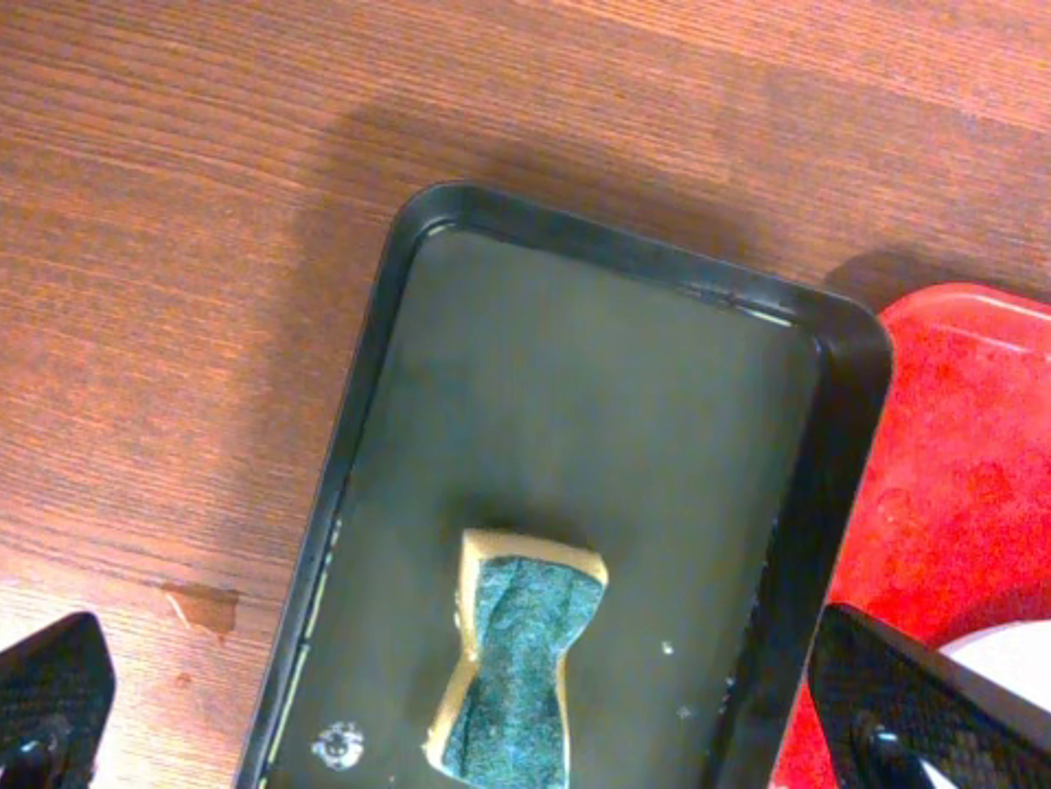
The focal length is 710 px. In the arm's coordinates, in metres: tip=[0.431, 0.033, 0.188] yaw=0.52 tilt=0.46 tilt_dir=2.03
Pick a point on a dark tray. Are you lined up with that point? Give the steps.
Dark tray: at (611, 402)
Where the gripper would land: (448, 479)
Gap right in the image: about 0.067 m
Gap up in the image: about 0.033 m
Image right, in the arm's axes = (cos(yaw), sin(yaw)) = (cos(0.52), sin(0.52)) = (0.868, 0.497)
Image up, in the arm's axes = (-sin(yaw), cos(yaw)) = (-0.497, 0.868)
Move = gap right * image right + gap up * image up = 0.067 * (0.868, 0.497) + 0.033 * (-0.497, 0.868) = (0.042, 0.062) m
Goal = tip + move = (0.431, 0.033) + (0.042, 0.062) = (0.473, 0.095) m
Length of the move = sqrt(0.042^2 + 0.062^2) = 0.075 m
Lined up (within 0.02 m)? 0.075 >= 0.02, so no
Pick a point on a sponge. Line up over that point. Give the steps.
Sponge: at (535, 579)
Where the gripper would land: (448, 479)
Gap right in the image: about 0.033 m
Gap up in the image: about -0.034 m
Image right, in the arm's axes = (cos(yaw), sin(yaw)) = (cos(0.52), sin(0.52)) = (0.868, 0.497)
Image up, in the arm's axes = (-sin(yaw), cos(yaw)) = (-0.497, 0.868)
Move = gap right * image right + gap up * image up = 0.033 * (0.868, 0.497) + (-0.034) * (-0.497, 0.868) = (0.046, -0.013) m
Goal = tip + move = (0.431, 0.033) + (0.046, -0.013) = (0.477, 0.020) m
Length of the move = sqrt(0.046^2 + (-0.013)^2) = 0.048 m
Lined up to begin with (within 0.02 m)? 0.048 >= 0.02, so no
